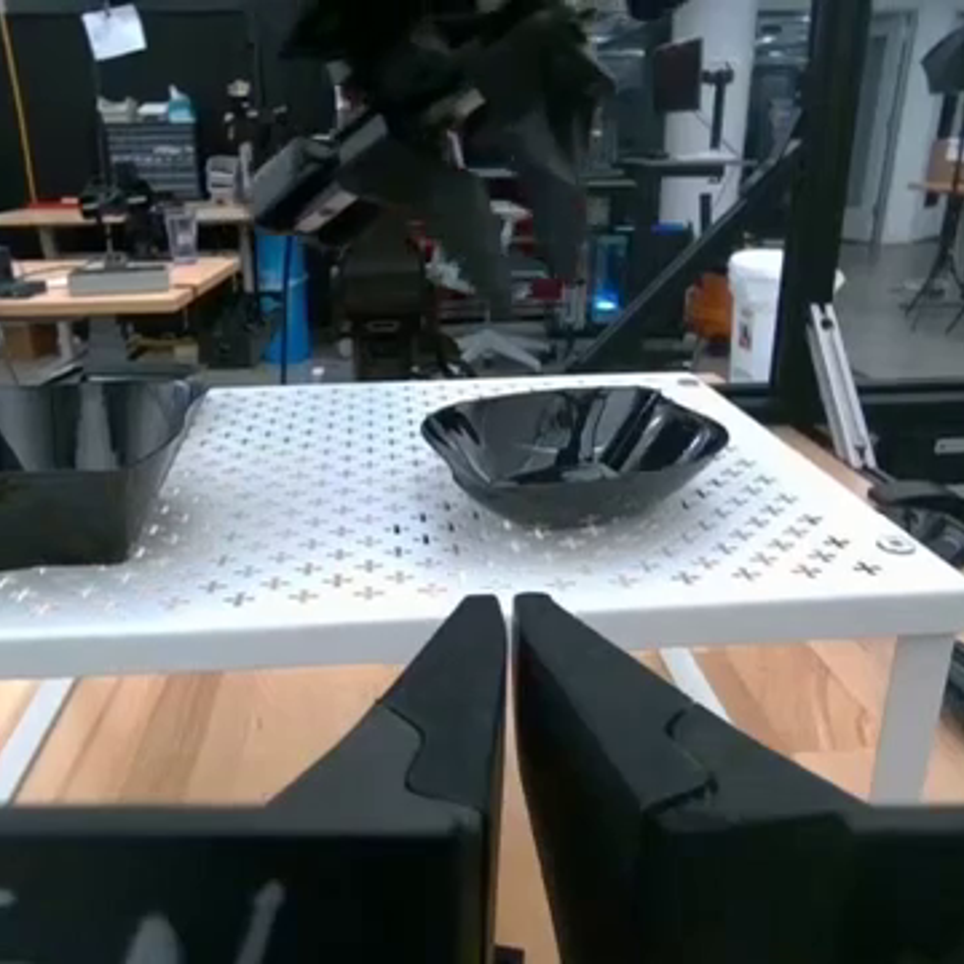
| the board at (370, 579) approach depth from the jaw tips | 0.105 meters |
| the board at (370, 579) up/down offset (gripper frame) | down: 0.042 meters |
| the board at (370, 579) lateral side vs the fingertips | left |
